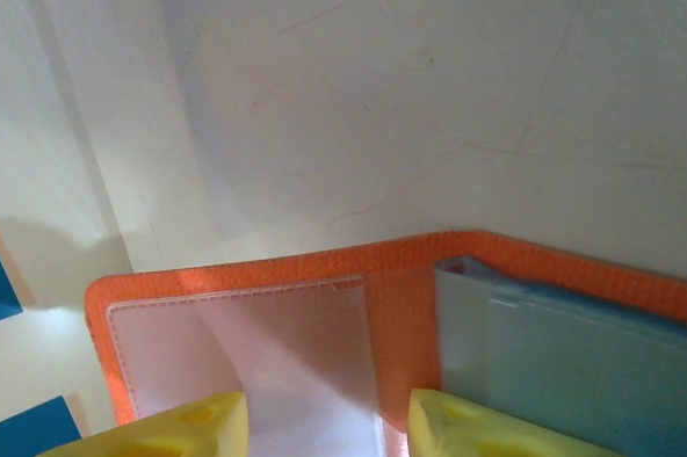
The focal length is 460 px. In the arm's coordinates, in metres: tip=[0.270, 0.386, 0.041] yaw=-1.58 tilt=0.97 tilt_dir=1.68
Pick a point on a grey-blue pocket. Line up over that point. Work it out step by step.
Grey-blue pocket: at (556, 355)
Spot straight below the gripper: (335, 409)
Error right in the image ≈ 0.030 m
Error up in the image ≈ 0.029 m
Image right, in the arm's axes = (cos(yaw), sin(yaw)) = (cos(-1.58), sin(-1.58)) = (-0.009, -1.000)
Image up, in the arm's axes = (-sin(yaw), cos(yaw)) = (1.000, -0.009)
Move = error right × image right + error up × image up = 0.030 × (-0.009, -1.000) + 0.029 × (1.000, -0.009) = (0.029, -0.030) m
Target = tip + move = (0.270, 0.386) + (0.029, -0.030) = (0.299, 0.356) m
Distance to move = √(0.029² + (-0.030)²) = 0.042 m
Lined up before moving (within 0.02 m)? 0.042 ≥ 0.02, so no
